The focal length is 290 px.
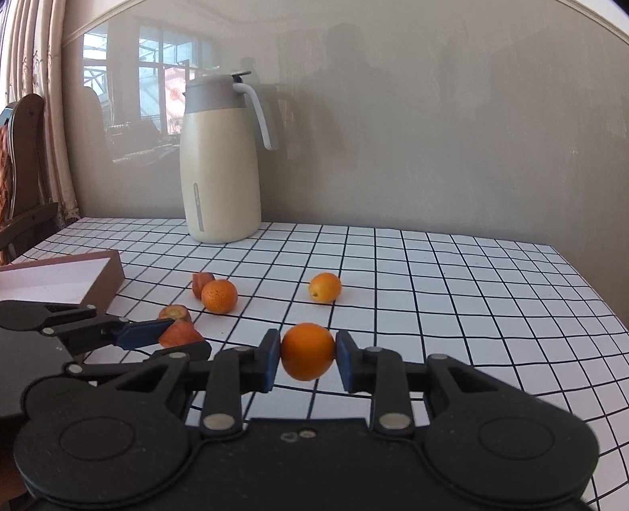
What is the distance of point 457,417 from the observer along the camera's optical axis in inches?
2.10

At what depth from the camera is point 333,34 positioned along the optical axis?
417 mm

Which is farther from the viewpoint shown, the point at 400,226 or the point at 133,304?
the point at 400,226

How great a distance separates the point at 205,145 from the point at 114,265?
0.217 m

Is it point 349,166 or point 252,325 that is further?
point 349,166

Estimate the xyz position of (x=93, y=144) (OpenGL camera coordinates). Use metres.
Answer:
(-0.573, 0.296, -0.583)

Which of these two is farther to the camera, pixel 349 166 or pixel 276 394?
pixel 349 166

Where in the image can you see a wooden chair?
[23,161]

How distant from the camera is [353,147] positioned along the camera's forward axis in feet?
1.645

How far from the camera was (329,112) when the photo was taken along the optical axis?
482 millimetres

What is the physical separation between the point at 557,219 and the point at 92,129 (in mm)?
1110

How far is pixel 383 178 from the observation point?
515 millimetres

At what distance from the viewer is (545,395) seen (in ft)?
0.611

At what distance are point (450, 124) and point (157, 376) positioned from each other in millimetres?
540

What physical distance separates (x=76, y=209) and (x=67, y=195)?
5.3 centimetres

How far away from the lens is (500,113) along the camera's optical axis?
41.7cm

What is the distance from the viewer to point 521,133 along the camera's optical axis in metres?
0.420

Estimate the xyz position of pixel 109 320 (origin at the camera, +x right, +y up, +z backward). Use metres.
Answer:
(-0.133, -0.041, -0.158)
